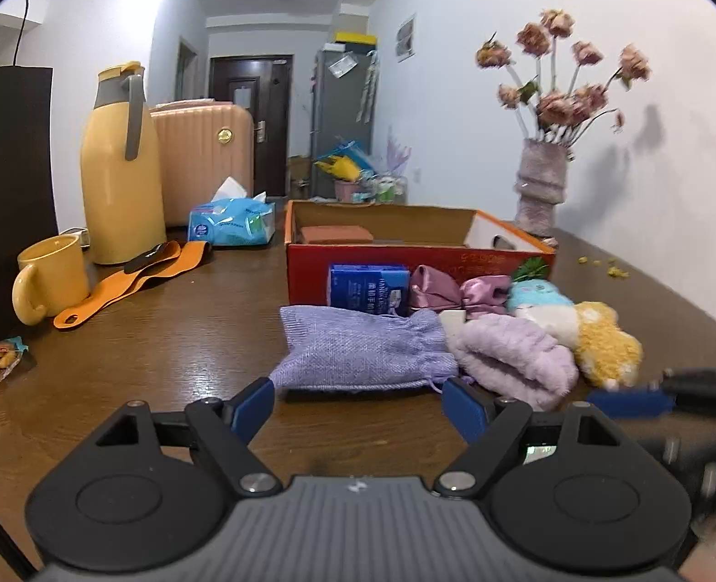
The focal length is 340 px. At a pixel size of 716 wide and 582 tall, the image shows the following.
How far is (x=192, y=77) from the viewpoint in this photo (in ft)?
10.516

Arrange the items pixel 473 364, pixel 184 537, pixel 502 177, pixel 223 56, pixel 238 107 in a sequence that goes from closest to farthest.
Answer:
1. pixel 184 537
2. pixel 473 364
3. pixel 238 107
4. pixel 502 177
5. pixel 223 56

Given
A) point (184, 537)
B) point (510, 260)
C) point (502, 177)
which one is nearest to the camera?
point (184, 537)

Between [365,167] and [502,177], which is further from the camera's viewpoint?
[365,167]

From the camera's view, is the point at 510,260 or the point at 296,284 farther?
the point at 510,260

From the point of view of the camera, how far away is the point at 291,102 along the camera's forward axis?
13.836ft

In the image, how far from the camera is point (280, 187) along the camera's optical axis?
15.502 feet

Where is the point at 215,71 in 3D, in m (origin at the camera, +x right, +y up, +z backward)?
(-1.996, 3.089, -3.769)

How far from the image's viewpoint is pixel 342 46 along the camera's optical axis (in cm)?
260.3

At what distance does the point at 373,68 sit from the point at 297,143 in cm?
203.5

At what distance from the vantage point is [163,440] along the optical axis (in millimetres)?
86

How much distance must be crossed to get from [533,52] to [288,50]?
180.88 inches

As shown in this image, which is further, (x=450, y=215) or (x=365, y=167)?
(x=365, y=167)

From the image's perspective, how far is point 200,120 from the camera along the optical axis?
519 mm

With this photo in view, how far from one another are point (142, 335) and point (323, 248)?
7.92 inches

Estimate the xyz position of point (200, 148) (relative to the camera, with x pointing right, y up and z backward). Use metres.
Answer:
(-0.288, 0.261, -0.538)

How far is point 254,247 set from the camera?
0.522m

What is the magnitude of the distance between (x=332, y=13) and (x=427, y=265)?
186.45 inches

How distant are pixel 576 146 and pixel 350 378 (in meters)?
1.015

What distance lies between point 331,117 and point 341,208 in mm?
2798

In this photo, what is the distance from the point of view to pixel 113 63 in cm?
176.2

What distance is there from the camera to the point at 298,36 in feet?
12.336

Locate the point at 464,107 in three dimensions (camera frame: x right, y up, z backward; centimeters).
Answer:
(52.2, 90.6, -145.0)
